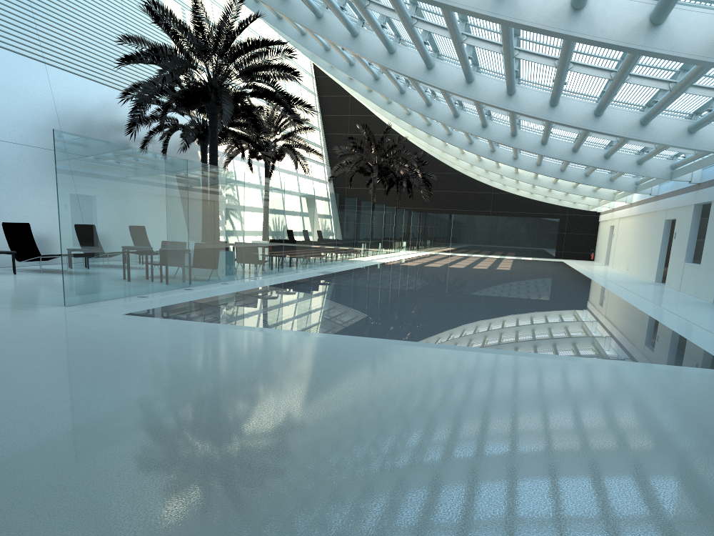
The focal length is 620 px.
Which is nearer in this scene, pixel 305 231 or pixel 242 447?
pixel 242 447

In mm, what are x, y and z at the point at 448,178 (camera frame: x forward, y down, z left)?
(45704, -6138, -6442)

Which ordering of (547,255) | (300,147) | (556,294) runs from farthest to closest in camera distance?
(547,255) > (300,147) > (556,294)

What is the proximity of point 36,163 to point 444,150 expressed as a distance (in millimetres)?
20178

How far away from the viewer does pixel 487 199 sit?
148 ft

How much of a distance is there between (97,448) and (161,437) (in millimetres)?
426

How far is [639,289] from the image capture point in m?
19.6

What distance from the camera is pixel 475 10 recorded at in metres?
8.79

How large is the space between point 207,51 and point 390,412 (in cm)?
1255

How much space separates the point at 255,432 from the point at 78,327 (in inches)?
191

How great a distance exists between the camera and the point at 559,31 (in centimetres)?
854

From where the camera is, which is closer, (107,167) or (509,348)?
(509,348)

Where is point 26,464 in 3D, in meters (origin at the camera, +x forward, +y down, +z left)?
(3.52, 1.14, 1.95)

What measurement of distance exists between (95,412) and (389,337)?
192 inches

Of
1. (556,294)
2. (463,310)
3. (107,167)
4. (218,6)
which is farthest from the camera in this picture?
(218,6)

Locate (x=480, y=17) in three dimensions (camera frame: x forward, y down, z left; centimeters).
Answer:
(893, -322, -162)

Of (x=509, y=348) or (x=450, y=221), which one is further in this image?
(x=450, y=221)

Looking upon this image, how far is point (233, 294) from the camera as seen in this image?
43.2ft

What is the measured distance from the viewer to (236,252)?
16008 millimetres

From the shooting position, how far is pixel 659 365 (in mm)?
7703

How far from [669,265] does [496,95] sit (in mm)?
10836

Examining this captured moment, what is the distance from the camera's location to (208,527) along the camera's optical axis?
2.84 metres

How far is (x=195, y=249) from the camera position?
13991mm
